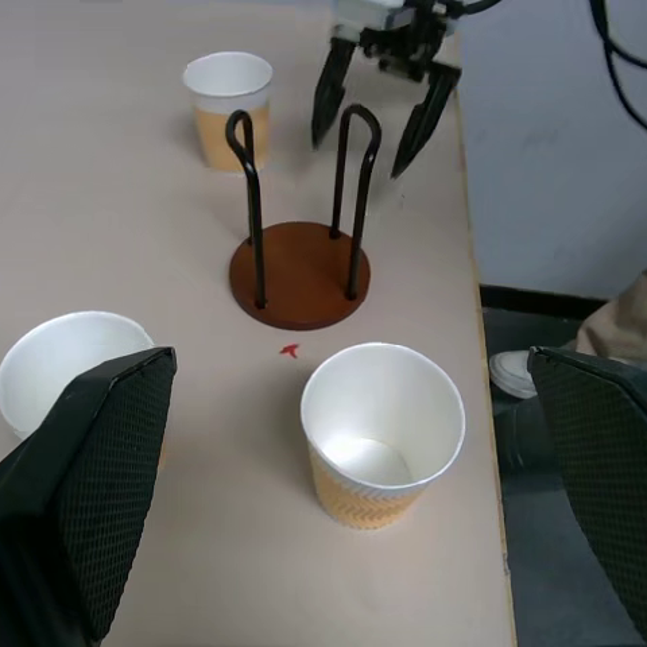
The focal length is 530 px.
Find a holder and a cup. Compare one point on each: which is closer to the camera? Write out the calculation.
Holder: pixel (312, 268), depth ~ 39.3 cm
Cup: pixel (228, 81), depth ~ 44.0 cm
Depths: 39.3 < 44.0
Answer: holder
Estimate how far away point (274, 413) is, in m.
0.329
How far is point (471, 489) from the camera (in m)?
0.303
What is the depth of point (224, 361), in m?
0.351
